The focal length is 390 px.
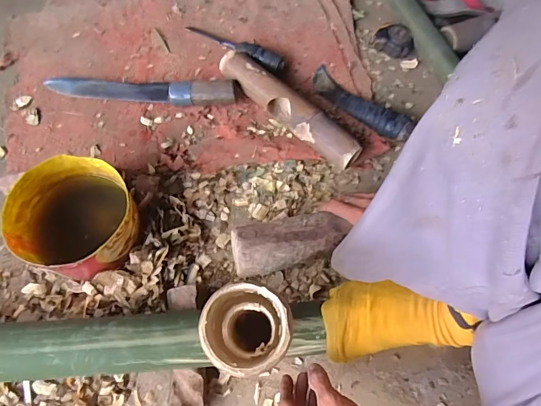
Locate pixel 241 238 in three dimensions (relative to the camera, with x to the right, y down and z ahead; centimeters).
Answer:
(-3.9, 4.8, 52.4)

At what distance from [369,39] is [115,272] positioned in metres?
0.60

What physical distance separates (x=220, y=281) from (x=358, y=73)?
1.437 feet

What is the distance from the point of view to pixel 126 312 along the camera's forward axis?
0.54 metres

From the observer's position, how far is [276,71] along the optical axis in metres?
0.67

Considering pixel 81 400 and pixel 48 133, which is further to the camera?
pixel 48 133

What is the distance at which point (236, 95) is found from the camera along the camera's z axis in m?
0.66

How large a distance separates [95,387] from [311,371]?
281 millimetres

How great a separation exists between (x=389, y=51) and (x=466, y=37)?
0.426 feet

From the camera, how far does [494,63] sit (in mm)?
149

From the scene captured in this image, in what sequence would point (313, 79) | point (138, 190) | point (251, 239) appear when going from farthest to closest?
point (313, 79) → point (138, 190) → point (251, 239)

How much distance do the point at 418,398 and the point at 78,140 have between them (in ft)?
2.09

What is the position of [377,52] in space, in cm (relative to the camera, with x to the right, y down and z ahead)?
(19.8, -27.7, 71.8)

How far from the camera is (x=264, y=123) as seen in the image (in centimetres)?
66.0

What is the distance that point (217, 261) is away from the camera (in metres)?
0.58

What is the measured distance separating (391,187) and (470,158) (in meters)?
0.07

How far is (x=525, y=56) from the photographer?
0.14m

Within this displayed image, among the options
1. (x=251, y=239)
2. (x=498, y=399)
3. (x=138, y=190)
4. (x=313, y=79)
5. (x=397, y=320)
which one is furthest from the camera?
(x=313, y=79)

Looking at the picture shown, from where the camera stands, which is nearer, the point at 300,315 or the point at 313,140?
the point at 300,315

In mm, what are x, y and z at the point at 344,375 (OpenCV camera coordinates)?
(103, 239, 539)

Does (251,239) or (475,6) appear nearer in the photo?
(251,239)

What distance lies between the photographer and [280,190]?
0.62 meters

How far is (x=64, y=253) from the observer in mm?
517
